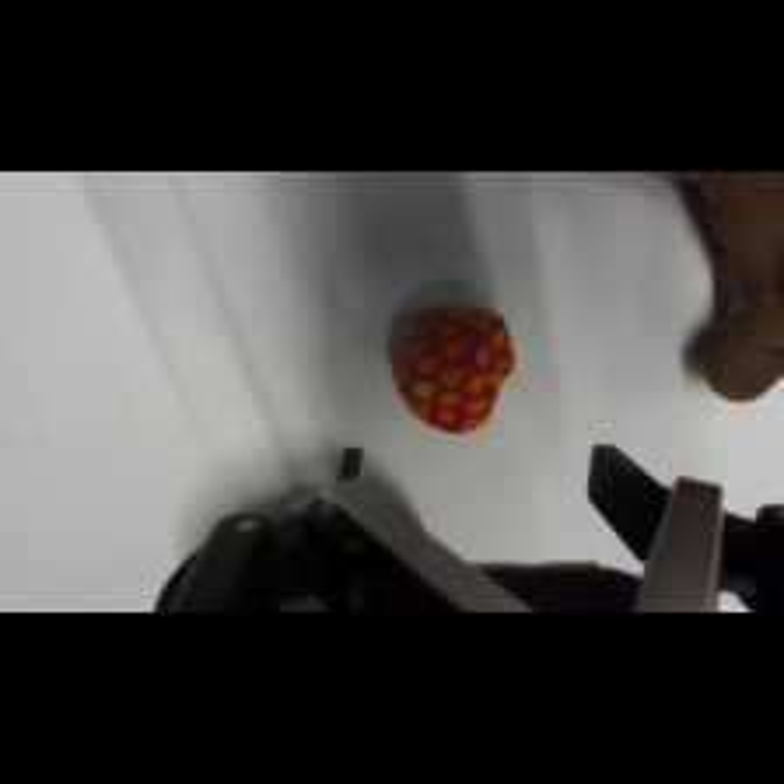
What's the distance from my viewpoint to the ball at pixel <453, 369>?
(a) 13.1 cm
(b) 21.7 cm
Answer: b
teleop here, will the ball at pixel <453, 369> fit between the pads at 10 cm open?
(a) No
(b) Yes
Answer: b
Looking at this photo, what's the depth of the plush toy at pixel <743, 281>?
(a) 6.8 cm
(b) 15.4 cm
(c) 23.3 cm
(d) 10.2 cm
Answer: c
